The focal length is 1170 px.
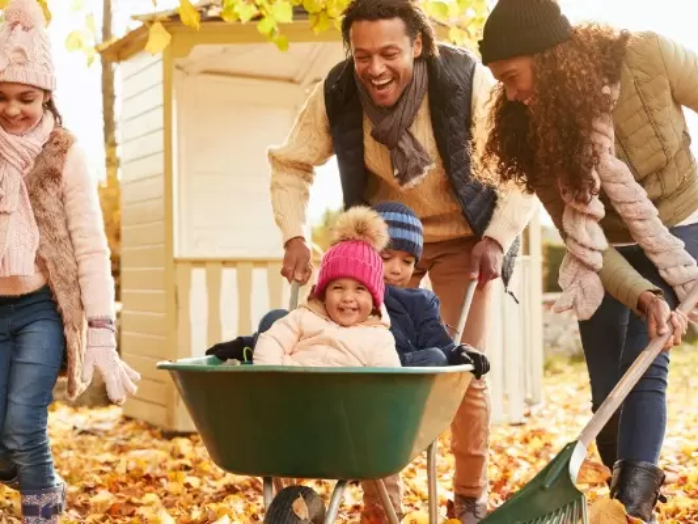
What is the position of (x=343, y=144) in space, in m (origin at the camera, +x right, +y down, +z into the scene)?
(-0.02, -0.39, 3.88)

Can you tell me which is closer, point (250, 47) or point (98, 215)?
point (98, 215)

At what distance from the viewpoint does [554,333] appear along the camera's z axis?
492 inches

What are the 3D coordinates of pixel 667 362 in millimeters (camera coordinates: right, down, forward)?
(912, 287, 3354)

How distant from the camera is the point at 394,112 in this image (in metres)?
3.71

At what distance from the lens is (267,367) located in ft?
8.59

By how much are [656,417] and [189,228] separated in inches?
237

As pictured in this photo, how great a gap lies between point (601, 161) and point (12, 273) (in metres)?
1.66

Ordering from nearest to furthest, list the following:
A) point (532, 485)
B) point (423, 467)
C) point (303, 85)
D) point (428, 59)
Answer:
1. point (532, 485)
2. point (428, 59)
3. point (423, 467)
4. point (303, 85)

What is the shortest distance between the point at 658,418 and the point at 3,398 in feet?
6.10

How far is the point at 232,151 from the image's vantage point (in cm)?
909

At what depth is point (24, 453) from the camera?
3.29 metres

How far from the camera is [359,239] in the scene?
319 centimetres

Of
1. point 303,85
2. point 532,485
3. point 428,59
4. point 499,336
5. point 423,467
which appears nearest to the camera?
point 532,485

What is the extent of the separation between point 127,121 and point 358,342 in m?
5.82

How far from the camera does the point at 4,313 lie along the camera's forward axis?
335 cm

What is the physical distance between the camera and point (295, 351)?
10.2 feet

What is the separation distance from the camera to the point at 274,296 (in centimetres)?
739

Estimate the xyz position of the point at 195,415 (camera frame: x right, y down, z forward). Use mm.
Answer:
(-377, 379, 2881)

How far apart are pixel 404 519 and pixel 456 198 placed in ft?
4.02

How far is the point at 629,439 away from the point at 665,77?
3.33 feet

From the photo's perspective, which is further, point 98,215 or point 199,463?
point 199,463

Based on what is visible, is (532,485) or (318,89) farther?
(318,89)
